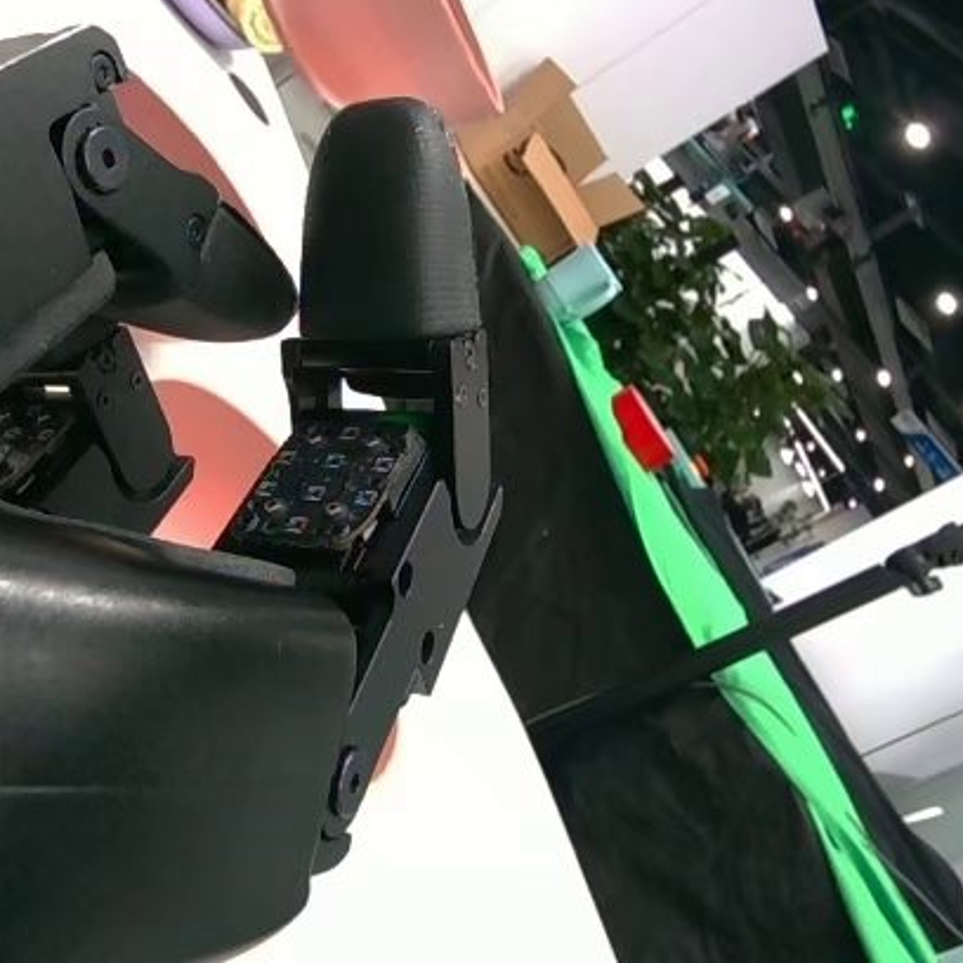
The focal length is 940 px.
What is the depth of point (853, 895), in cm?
72.3
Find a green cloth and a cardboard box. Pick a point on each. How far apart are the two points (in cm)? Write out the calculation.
Green cloth: at (702, 595), depth ≈ 94.3 cm
Cardboard box: at (534, 159), depth ≈ 222.0 cm
Offset across the image ≈ 77.8 cm
Depth offset = 222.0 − 94.3 = 127.7 cm
Distance = √(offset across the image² + depth offset²) = √(77.8² + 127.7²) = 149.5 cm
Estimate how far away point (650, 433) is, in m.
1.015
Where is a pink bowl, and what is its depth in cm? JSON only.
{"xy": [364, 8], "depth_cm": 32.1}
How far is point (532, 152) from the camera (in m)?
2.224
